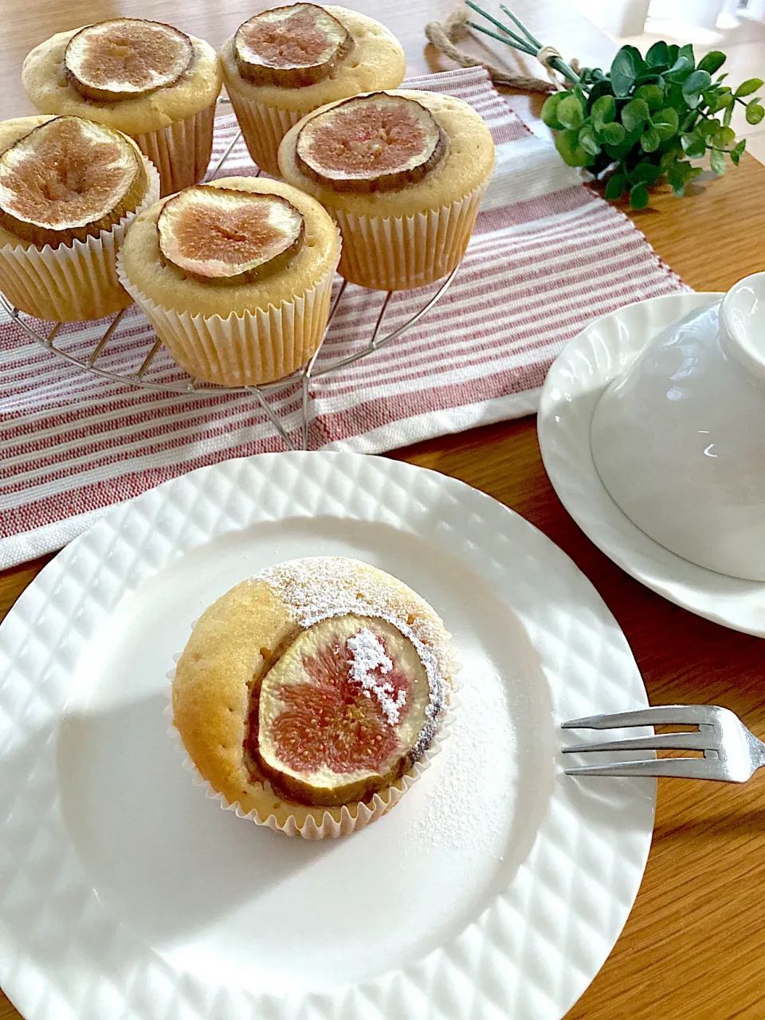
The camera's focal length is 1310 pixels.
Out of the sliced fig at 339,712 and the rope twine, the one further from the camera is the rope twine.
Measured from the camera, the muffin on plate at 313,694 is 31 cm away.
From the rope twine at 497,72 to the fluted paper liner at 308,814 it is 35 cm.
